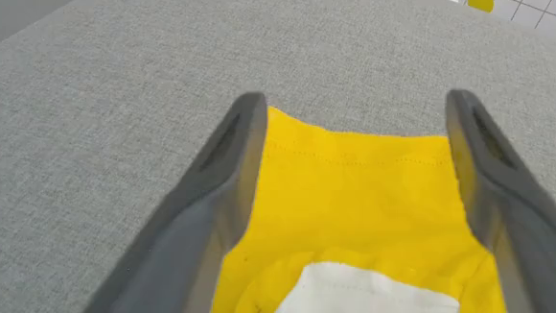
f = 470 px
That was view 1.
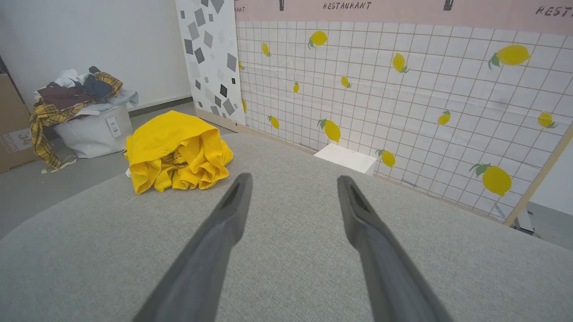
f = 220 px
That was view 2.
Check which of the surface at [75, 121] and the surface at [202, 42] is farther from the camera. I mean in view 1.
The surface at [202, 42].
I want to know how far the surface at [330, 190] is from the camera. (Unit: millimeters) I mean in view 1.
Roughly 235 mm.
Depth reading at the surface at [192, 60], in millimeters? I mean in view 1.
Roughly 298 mm.
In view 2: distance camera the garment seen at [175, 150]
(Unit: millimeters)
Roughly 364 mm.
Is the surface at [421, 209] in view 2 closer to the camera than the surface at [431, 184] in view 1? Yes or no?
No.
